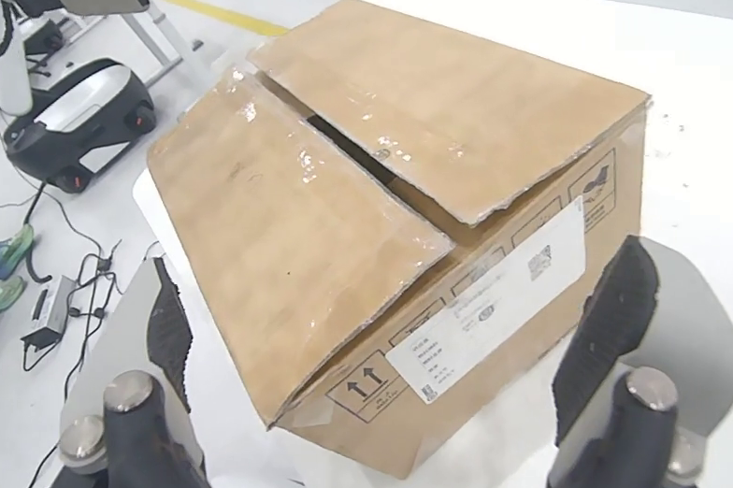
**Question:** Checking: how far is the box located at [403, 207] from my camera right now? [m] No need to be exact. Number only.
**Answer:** 0.23

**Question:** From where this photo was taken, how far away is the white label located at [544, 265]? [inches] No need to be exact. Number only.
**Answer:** 10

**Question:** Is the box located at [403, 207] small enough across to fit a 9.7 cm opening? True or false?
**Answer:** false

